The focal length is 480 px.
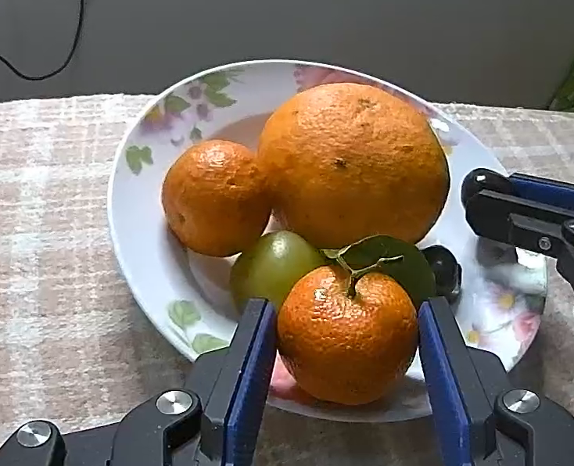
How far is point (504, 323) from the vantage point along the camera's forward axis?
16.6 centimetres

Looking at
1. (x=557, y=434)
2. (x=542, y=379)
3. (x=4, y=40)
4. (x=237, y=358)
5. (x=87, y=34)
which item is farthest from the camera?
(x=87, y=34)

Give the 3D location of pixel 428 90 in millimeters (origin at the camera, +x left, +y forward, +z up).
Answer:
(-217, 696, 220)

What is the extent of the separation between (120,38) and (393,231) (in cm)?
45.7

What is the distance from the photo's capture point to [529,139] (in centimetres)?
30.8

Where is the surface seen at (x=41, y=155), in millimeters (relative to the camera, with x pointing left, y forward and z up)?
(116, 203, 33)

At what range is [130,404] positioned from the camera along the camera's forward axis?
0.15m

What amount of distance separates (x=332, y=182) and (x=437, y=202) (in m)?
0.04

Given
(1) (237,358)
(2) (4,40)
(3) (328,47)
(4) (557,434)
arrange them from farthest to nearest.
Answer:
1. (3) (328,47)
2. (2) (4,40)
3. (1) (237,358)
4. (4) (557,434)

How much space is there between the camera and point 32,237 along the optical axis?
177mm

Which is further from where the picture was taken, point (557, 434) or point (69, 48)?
point (69, 48)

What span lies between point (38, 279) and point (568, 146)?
1.163 ft

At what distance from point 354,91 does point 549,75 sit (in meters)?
0.76

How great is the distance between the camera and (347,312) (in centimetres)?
11.6

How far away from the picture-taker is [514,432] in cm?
7.1

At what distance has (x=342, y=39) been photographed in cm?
57.8

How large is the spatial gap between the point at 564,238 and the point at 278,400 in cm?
10.5

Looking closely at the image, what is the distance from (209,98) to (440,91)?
588 mm

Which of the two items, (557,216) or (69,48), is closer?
(557,216)

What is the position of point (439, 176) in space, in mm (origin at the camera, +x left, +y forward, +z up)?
(-54, 164, 20)

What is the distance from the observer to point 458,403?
0.08 metres

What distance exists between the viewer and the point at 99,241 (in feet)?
0.60

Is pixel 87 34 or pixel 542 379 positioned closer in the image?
pixel 542 379
